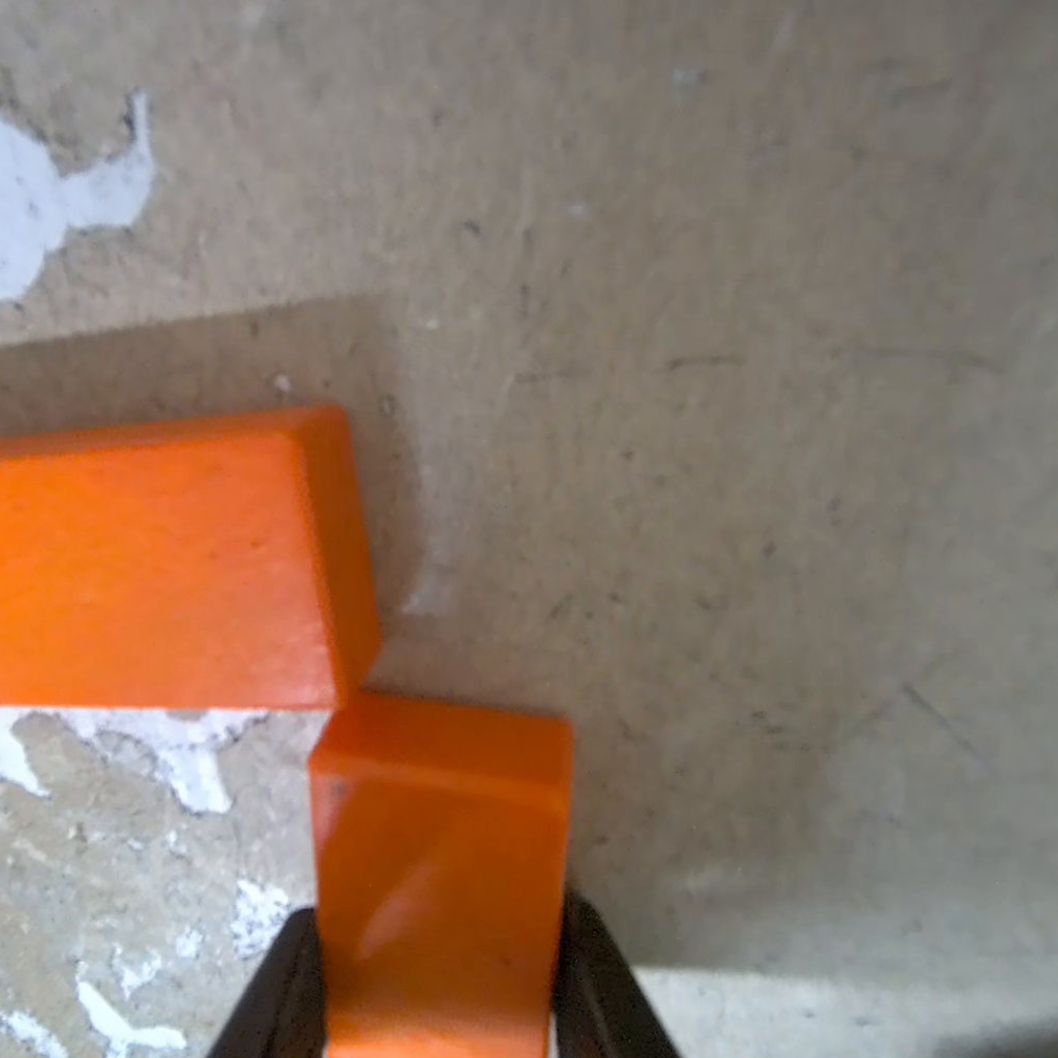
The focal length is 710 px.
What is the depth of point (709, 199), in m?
0.065
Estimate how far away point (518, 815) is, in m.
0.075
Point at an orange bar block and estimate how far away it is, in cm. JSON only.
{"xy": [437, 787], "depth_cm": 7.6}
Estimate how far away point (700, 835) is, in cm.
8.7
